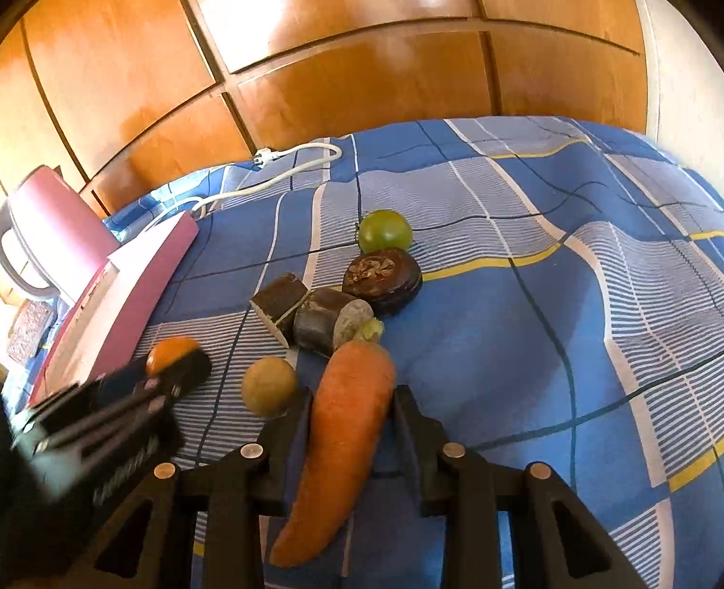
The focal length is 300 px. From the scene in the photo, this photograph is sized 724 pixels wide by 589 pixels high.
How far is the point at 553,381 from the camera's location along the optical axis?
0.10 m

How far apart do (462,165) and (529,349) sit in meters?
0.20

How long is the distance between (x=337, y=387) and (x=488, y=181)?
21.6 cm

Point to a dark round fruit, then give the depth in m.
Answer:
[383, 278], 0.146 m

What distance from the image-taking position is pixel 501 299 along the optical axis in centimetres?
14.2

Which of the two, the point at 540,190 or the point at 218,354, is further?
the point at 540,190

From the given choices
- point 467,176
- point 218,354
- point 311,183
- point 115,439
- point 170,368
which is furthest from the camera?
point 311,183

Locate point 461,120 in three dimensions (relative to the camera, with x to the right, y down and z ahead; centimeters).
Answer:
(13.9, -24.3, 34.3)

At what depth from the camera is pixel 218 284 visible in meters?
0.22

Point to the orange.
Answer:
[172,350]

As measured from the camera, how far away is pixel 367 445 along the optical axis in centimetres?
9.5

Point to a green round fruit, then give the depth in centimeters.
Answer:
(386, 230), 17.2 centimeters

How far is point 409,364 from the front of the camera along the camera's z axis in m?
0.13

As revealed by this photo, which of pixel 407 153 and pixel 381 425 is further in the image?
pixel 407 153

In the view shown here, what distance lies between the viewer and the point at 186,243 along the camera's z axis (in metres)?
0.27

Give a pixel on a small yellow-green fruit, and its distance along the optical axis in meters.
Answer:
[269, 386], 0.121 meters

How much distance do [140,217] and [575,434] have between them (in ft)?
2.14

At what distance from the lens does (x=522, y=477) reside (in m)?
0.06

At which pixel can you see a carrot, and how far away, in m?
(344, 437), 0.093 m

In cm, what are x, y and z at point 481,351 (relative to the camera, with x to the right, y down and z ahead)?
(5.4, 2.5, 12.4)

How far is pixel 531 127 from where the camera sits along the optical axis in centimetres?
30.3

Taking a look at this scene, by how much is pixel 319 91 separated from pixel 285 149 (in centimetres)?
10.8
